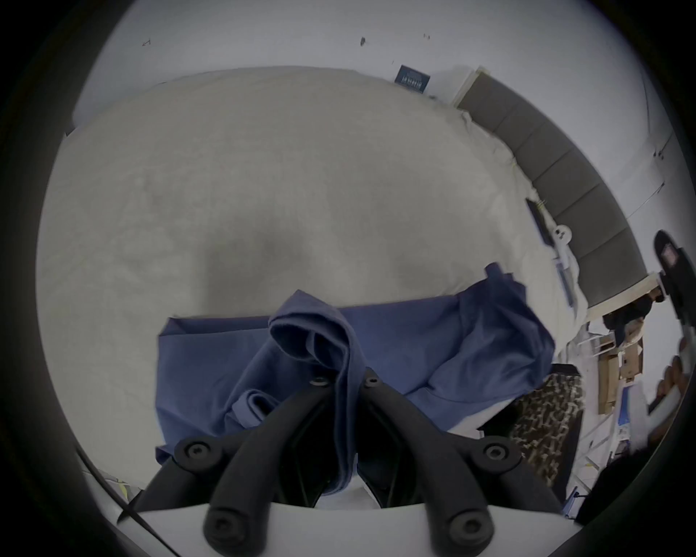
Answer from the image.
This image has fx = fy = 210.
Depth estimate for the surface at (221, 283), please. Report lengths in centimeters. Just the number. 16.3
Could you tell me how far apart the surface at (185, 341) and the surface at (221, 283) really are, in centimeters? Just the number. 6.1
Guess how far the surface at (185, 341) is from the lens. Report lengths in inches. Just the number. 5.1
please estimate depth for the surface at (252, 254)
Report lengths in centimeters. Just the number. 18.2
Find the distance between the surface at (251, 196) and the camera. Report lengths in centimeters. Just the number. 20.4
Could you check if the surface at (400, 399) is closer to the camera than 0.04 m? nope
